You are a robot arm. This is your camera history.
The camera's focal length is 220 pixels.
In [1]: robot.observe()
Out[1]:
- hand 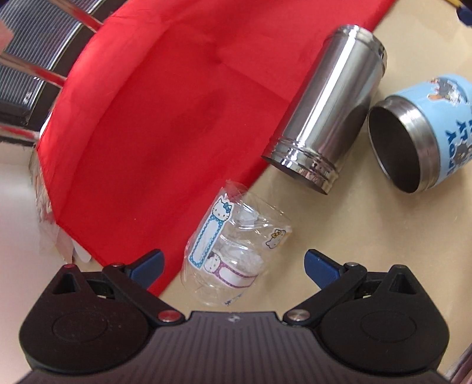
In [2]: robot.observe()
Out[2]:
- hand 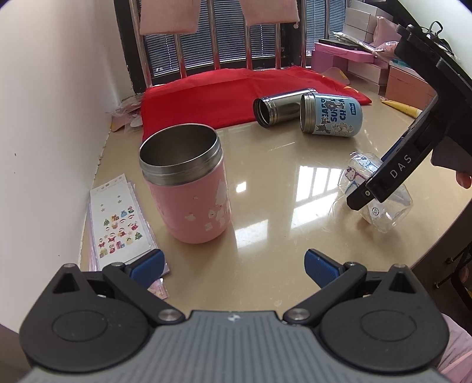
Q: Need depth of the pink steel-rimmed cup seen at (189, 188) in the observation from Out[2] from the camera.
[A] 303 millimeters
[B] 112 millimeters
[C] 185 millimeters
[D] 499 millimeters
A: C
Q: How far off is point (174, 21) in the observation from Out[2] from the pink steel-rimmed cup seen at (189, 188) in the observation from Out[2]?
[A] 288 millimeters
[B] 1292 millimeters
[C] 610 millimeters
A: C
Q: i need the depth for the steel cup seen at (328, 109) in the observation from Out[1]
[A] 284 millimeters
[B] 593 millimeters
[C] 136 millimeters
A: C
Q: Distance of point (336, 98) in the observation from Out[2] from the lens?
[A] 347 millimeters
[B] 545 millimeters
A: A
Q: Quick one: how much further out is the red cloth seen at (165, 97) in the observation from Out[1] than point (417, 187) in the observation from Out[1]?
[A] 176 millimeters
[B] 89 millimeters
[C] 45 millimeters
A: B
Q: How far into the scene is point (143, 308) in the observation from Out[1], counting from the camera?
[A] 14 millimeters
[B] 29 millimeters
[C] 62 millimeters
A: C
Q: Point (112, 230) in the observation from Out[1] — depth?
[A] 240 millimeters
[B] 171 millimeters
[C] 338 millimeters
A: A
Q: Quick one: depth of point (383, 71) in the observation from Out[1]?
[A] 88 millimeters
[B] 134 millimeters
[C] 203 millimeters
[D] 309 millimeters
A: B
